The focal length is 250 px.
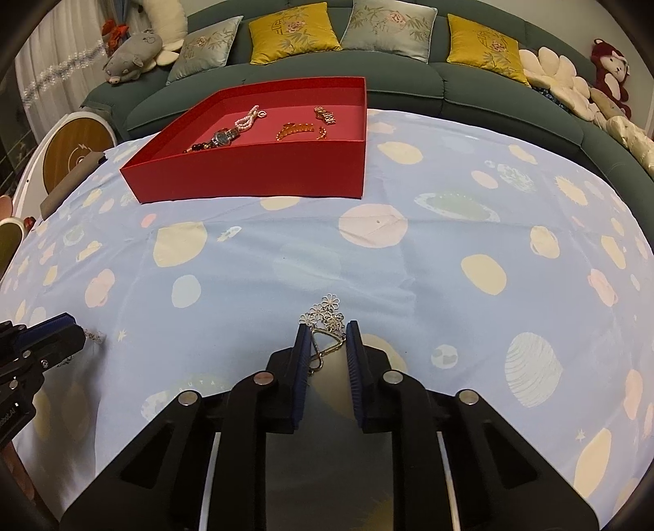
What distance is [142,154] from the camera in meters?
0.201

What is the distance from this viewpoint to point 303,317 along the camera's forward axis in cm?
13.3

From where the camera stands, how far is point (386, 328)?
0.413 feet

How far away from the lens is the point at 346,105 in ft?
1.061

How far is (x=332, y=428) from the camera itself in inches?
3.84

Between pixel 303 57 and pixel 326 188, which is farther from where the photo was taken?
pixel 303 57

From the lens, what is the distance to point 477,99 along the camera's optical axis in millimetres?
591

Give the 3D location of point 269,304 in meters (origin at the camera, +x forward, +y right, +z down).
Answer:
(0.139, -0.033, 0.023)

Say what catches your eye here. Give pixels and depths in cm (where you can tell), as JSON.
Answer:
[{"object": "watch", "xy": [223, 137], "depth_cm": 26.3}, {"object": "pearl string", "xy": [247, 117]}, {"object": "green sofa", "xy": [470, 90], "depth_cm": 58.9}]

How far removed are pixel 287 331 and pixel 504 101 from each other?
0.980 meters

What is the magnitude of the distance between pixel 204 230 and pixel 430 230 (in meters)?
0.168

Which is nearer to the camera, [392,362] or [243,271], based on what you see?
[392,362]

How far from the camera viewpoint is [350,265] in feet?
0.499

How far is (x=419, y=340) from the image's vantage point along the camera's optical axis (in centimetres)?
12.0

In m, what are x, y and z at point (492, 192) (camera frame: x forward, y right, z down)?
(0.191, 0.154, -0.067)

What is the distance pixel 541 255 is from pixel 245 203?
24.5 cm

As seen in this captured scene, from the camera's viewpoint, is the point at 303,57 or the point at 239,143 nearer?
the point at 239,143

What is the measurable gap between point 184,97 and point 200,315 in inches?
41.87
